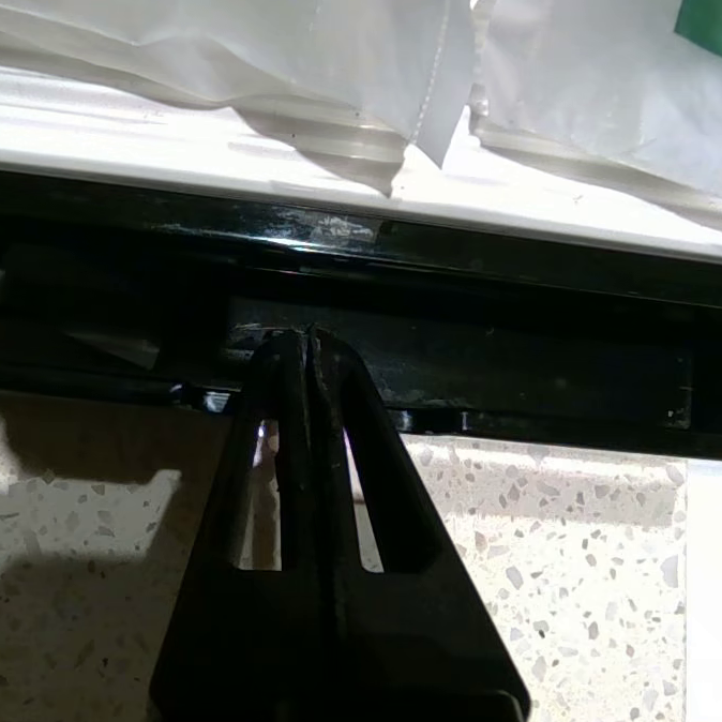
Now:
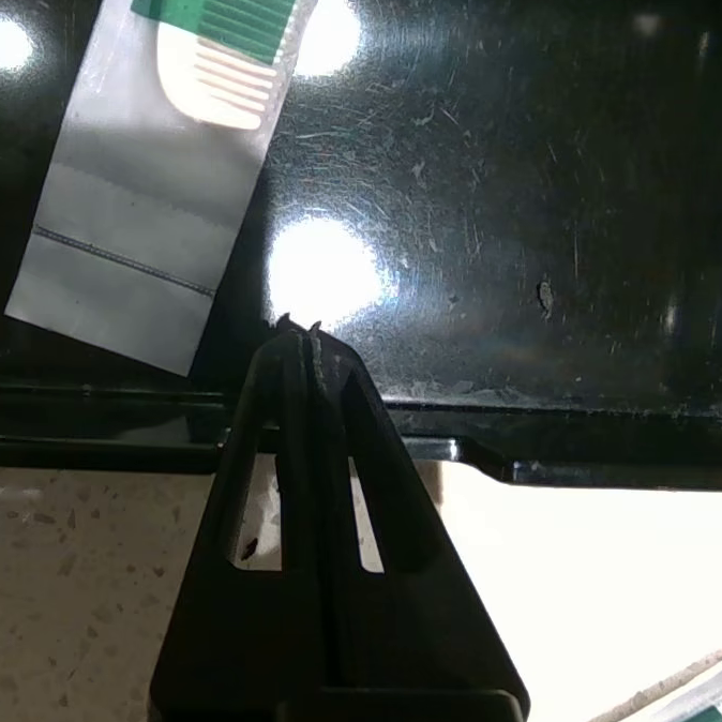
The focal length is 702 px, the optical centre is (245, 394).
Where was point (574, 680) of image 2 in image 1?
out of view
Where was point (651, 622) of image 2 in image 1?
out of view
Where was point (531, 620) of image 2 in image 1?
out of view
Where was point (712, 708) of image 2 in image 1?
out of view
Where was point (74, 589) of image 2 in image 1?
out of view
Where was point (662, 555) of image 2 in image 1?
out of view
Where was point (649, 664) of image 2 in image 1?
out of view
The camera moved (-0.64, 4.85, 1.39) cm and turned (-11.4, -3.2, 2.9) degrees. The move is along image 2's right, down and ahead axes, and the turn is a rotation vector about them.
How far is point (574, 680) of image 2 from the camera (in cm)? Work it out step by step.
Match in image 1: out of view, so can't triangulate
Estimated depth ≈ 16.8 cm
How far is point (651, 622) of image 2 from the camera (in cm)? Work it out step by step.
Match in image 1: out of view, so can't triangulate
Estimated depth ≈ 16.8 cm
